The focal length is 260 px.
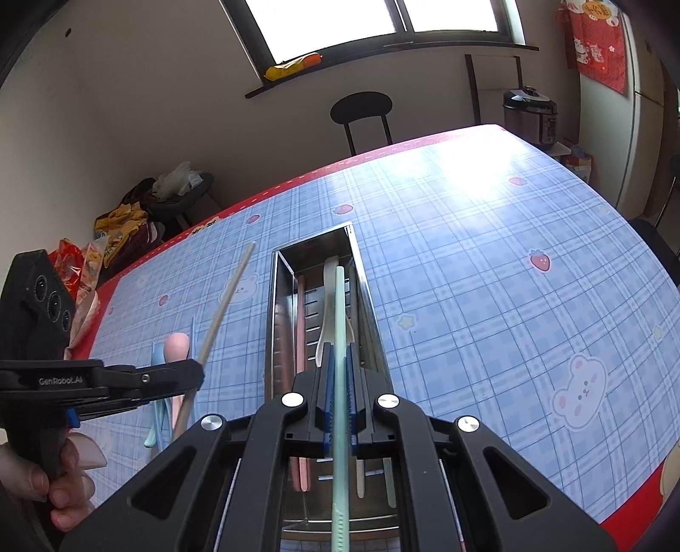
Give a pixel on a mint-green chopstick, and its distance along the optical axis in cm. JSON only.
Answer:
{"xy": [338, 322], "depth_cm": 13.8}

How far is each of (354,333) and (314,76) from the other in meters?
1.120

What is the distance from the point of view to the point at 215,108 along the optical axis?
2.894 feet

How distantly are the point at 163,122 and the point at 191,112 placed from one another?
0.505 feet

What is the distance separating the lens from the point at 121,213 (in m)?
0.786

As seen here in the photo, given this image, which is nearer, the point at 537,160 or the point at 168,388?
the point at 168,388

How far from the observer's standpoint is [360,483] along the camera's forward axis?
151 millimetres

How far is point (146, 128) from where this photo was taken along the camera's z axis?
843 mm

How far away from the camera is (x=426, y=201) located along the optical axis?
0.327m

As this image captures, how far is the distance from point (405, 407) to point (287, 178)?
1266 millimetres

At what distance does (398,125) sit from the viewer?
106.0cm

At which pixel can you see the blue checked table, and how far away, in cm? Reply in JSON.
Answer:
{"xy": [488, 263], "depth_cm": 23.7}

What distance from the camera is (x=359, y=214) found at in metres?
0.354

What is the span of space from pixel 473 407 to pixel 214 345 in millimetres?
284

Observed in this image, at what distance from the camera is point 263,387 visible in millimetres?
233

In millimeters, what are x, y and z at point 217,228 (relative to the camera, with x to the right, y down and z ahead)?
(-247, -110, 486)

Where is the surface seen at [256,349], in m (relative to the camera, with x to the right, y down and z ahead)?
(-0.088, 0.072, 0.264)

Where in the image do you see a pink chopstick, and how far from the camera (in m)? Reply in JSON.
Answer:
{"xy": [301, 322], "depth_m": 0.265}

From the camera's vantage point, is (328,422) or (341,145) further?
(341,145)

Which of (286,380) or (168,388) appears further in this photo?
(286,380)
